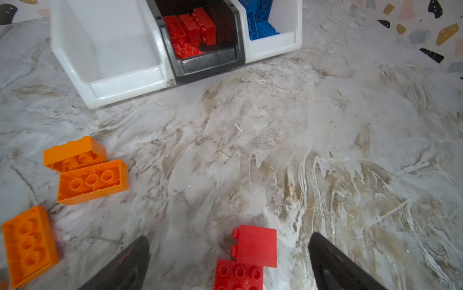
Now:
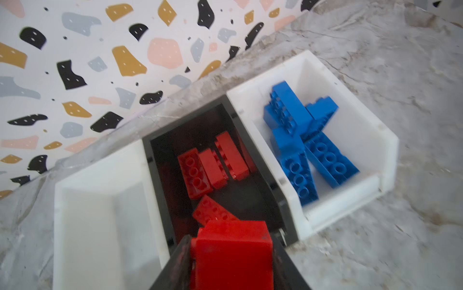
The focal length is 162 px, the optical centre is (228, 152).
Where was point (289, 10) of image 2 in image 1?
out of view
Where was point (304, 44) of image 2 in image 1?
out of view
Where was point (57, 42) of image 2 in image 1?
out of view
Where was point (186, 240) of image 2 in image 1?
on the gripper
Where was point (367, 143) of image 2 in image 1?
[289, 11]
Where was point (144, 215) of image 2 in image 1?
[123, 56]
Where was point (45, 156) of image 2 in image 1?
[10, 7]
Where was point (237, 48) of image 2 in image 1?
out of view
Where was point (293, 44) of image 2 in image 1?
out of view
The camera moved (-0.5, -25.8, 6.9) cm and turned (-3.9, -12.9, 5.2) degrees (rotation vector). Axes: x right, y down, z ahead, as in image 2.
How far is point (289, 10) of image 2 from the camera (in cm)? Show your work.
In image 1: out of view, so can't triangulate
Depth by eye ≈ 34.6 cm
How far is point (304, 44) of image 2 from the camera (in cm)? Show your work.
In image 1: out of view, so can't triangulate
Depth by eye ≈ 31.8 cm
